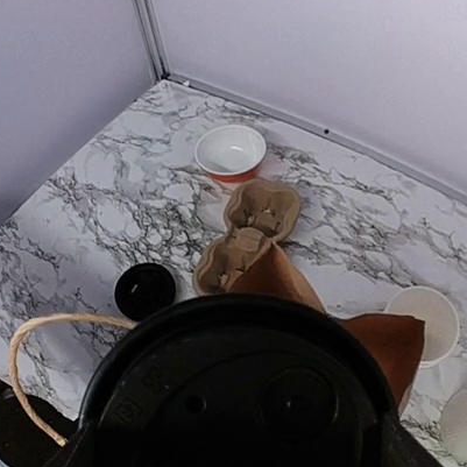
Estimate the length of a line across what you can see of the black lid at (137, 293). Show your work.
Physical size ≈ 9.1 cm
Opposite edges: (117, 304), (172, 275)
Apparent size = √((172 − 117)² + (304 − 275)²) = 62 px
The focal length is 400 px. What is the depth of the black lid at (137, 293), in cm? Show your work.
Distance = focal length × physical size ÷ apparent size = 400 × 9.1 ÷ 62 = 58.7 cm
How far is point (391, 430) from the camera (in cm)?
8.5
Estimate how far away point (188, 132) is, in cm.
76.4
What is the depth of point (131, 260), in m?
0.618
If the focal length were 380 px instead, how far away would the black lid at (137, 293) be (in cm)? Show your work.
Distance = focal length × physical size ÷ apparent size = 380 × 9.1 ÷ 62 = 55.8 cm
